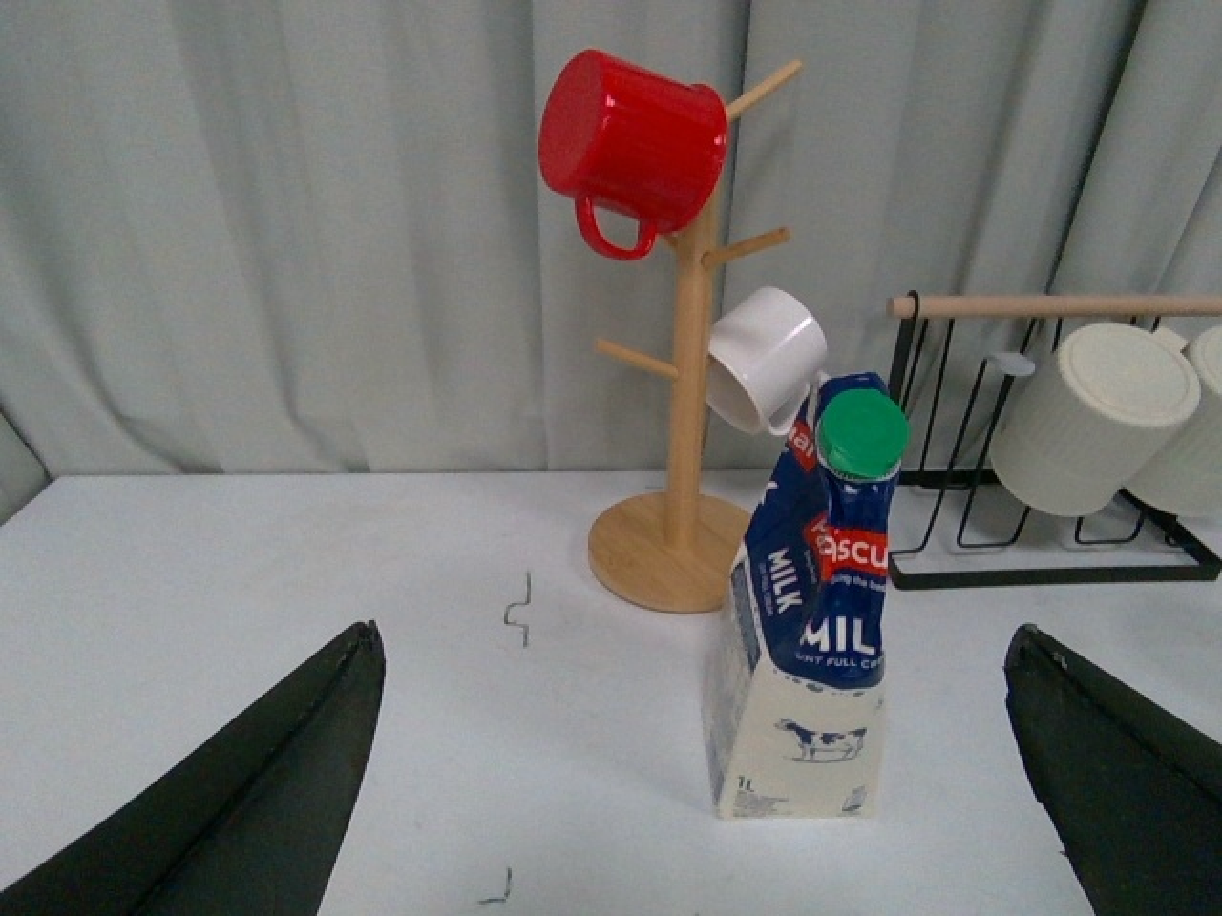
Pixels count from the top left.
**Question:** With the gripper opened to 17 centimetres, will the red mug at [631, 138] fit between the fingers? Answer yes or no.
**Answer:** Yes.

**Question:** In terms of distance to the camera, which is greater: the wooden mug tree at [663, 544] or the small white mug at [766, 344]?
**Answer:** wooden mug tree

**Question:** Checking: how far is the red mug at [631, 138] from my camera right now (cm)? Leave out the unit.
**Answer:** 33.5

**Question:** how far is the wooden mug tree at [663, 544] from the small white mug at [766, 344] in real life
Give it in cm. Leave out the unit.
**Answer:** 15.3

